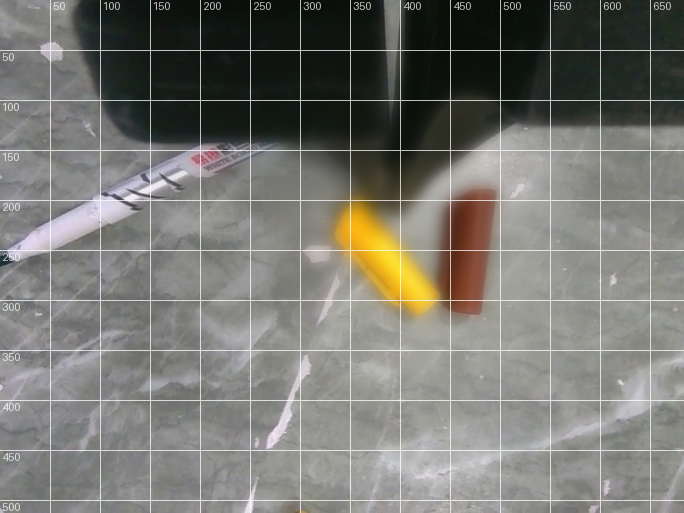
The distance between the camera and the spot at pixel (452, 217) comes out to 15.5 centimeters.
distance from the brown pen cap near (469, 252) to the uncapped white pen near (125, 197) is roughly 11.0 centimeters
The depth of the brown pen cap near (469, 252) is 14.9 centimeters.
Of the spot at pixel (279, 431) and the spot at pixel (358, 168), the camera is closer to the spot at pixel (358, 168).
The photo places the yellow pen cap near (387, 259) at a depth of 14.8 centimeters.
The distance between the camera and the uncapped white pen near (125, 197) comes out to 14.7 centimeters.
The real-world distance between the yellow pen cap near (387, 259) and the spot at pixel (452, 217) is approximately 2.8 centimeters.
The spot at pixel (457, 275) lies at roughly 14.9 centimeters from the camera.
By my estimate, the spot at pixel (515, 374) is 15.4 centimeters from the camera.
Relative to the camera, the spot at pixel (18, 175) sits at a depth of 15.5 centimeters.
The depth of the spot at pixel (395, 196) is 12.6 centimeters.
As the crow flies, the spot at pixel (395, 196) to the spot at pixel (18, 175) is 12.3 centimeters.
